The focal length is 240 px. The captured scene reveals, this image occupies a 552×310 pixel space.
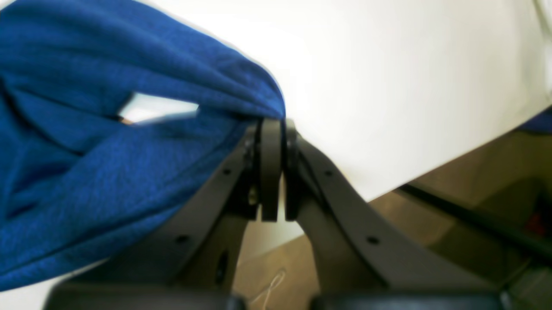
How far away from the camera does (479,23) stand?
0.698ft

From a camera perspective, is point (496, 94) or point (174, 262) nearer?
point (174, 262)

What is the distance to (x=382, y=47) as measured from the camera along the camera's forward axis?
0.643ft

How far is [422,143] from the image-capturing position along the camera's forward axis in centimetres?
22.1

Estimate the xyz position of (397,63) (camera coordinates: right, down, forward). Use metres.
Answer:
(0.104, -0.079, 0.201)

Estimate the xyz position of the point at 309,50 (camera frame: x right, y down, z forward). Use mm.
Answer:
(26, -82, 183)

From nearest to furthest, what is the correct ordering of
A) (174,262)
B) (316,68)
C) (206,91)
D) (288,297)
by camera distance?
1. (174,262)
2. (206,91)
3. (316,68)
4. (288,297)

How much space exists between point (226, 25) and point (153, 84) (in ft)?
0.232

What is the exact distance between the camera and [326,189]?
0.075 meters

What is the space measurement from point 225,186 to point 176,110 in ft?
0.275

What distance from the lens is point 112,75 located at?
0.121 meters

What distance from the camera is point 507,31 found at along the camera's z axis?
0.725ft

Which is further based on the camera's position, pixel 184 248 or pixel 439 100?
pixel 439 100

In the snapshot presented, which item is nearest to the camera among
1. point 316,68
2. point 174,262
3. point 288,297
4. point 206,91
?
point 174,262

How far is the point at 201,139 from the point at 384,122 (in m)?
0.156

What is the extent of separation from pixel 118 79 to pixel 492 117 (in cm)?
32.1

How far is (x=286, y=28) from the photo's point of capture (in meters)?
0.175

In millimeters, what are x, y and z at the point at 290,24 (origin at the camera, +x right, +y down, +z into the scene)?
(11, -98, 176)

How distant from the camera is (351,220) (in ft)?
0.205

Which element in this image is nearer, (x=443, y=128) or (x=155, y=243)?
(x=155, y=243)

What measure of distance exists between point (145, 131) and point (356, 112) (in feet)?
0.519

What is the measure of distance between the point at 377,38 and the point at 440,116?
0.314 ft

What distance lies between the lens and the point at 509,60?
8.97 inches
